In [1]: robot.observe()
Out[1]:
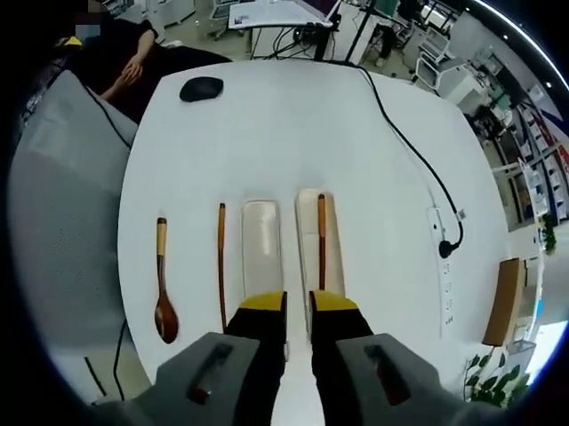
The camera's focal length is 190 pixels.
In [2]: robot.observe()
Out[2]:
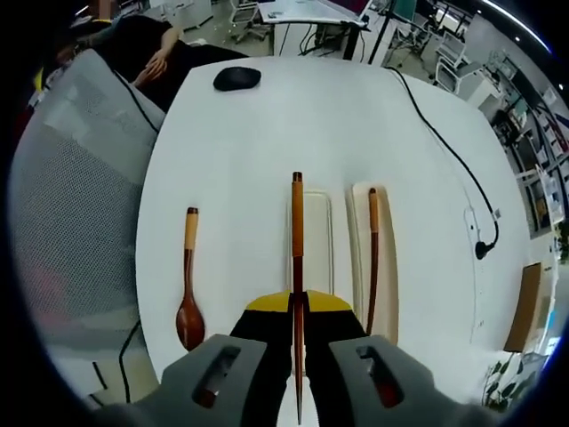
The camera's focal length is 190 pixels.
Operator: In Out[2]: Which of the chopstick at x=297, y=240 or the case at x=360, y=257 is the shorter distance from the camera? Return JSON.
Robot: {"estimate": "chopstick"}
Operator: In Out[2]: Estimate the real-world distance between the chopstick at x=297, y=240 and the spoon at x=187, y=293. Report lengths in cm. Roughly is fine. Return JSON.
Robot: {"estimate_cm": 16}
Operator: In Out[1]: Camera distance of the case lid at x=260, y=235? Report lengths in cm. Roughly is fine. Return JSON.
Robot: {"estimate_cm": 25}
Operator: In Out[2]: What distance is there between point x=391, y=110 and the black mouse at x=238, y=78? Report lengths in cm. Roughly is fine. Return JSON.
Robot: {"estimate_cm": 32}
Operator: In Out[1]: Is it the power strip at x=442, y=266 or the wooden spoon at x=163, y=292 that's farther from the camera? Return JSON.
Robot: {"estimate": "power strip"}
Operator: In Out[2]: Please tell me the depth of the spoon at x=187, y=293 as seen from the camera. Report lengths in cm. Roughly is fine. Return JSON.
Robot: {"estimate_cm": 18}
